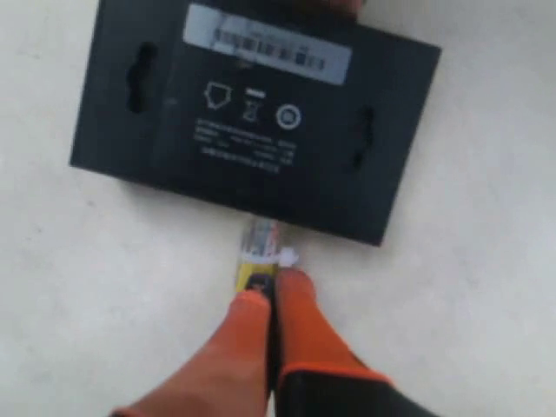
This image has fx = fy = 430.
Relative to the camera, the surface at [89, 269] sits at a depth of 145 mm.
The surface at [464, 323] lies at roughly 151 mm from the camera.
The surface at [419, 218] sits 144 mm from the camera.
